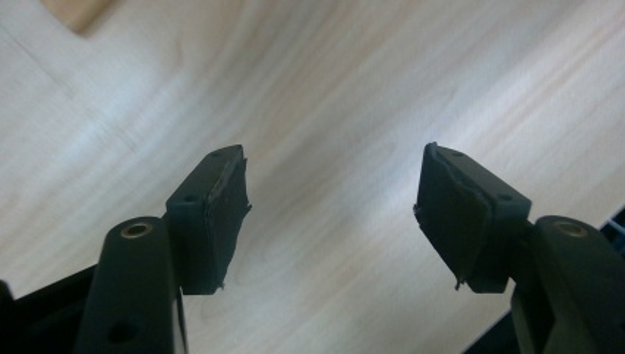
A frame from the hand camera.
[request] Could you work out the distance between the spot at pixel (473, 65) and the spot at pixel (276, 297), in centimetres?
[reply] 18.3
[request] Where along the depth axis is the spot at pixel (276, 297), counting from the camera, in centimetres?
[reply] 19.5
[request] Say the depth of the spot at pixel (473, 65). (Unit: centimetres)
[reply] 18.9
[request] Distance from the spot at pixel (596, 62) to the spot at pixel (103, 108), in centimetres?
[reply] 29.5
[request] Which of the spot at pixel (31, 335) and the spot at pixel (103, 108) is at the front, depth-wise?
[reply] spot at pixel (31, 335)
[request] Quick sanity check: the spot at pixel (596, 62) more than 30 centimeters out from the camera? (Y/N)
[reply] N
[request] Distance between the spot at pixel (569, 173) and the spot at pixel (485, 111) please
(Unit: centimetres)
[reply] 6.6
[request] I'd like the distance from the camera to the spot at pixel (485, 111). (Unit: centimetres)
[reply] 19.1
